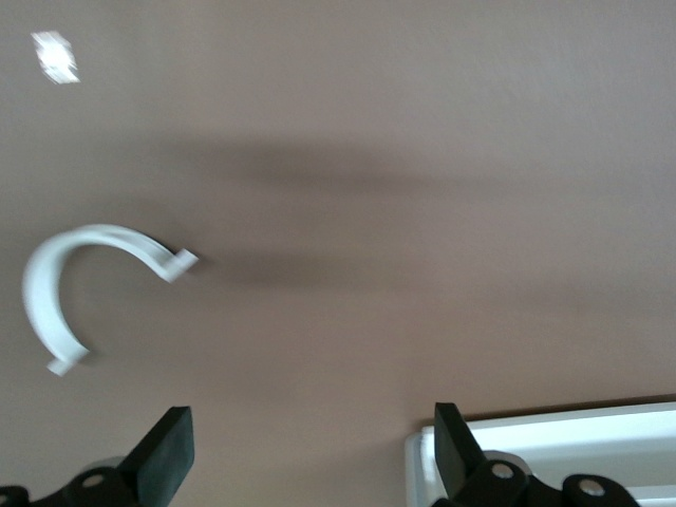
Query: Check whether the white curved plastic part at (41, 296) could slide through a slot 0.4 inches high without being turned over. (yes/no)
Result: No.
